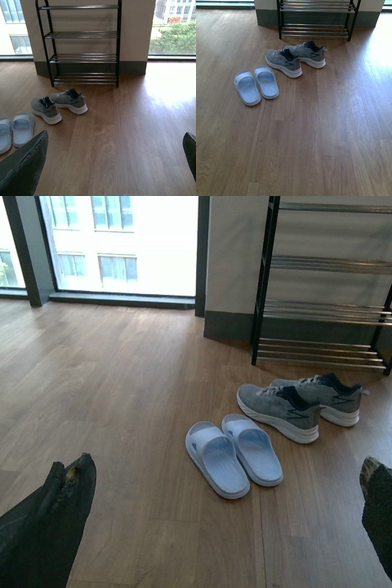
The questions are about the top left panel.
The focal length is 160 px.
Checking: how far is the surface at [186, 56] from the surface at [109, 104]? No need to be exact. about 119 cm
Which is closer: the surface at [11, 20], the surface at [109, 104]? the surface at [109, 104]
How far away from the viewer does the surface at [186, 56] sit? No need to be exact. about 170 cm
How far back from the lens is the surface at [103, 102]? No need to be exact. about 107 cm
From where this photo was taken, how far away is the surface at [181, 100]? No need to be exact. about 107 cm
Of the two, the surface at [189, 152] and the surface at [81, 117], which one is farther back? the surface at [81, 117]
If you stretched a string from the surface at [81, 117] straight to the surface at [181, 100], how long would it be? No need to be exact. about 68 cm
